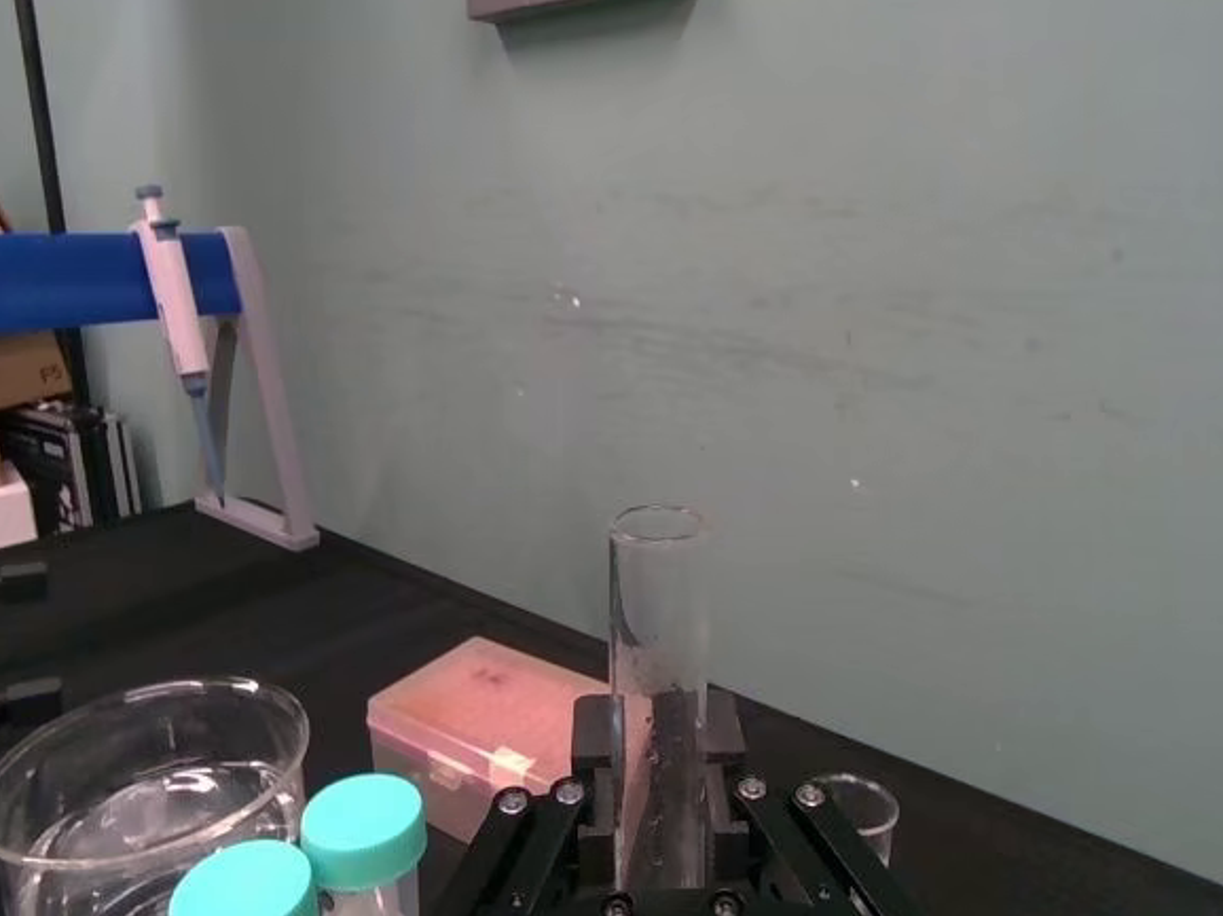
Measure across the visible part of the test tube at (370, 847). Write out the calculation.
Real size ≈ 3.3 cm
Opposite edges: (301, 847), (424, 847)
Size in pixels = 424 − 301 = 123 px
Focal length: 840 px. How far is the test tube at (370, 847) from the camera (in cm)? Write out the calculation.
Depth = focal length × real size ÷ size in pixels = 840 × 3.3 ÷ 123 = 22.5 cm
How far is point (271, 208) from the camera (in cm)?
120.6
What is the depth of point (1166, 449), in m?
0.59
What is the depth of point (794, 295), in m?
0.74
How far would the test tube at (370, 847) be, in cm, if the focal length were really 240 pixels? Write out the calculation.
Depth = focal length × real size ÷ size in pixels = 240 × 3.3 ÷ 123 = 6.4 cm
